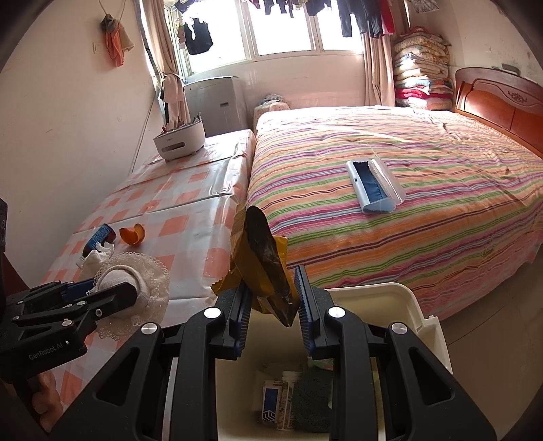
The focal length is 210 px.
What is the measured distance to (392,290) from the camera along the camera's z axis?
0.18 metres

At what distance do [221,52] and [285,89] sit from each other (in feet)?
3.22

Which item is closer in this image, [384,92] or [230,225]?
[230,225]

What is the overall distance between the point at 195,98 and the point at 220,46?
36.74 inches

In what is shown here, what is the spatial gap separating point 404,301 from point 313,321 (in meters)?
0.16

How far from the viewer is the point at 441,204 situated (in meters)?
0.27

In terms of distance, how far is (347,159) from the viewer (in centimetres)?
44.3

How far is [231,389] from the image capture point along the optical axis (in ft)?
0.64

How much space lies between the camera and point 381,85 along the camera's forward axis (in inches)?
74.06

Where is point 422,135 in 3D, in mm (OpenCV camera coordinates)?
(562, -326, 582)

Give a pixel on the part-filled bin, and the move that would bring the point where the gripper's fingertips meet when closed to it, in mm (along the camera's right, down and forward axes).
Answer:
[390, 295], offset (123, 40, 57)

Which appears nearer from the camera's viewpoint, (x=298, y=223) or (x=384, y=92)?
(x=298, y=223)

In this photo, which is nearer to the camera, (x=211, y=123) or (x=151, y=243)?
(x=151, y=243)

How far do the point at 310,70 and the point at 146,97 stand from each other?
1930mm

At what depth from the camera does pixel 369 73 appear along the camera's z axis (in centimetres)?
189.9

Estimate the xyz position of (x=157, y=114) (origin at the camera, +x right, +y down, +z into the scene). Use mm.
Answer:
(-904, -851, 1303)

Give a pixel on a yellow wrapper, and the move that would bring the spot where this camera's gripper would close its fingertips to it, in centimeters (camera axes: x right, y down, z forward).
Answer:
(257, 257), offset (-0.8, -2.1, -3.8)

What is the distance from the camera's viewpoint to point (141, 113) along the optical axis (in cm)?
108.4

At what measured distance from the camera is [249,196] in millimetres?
452
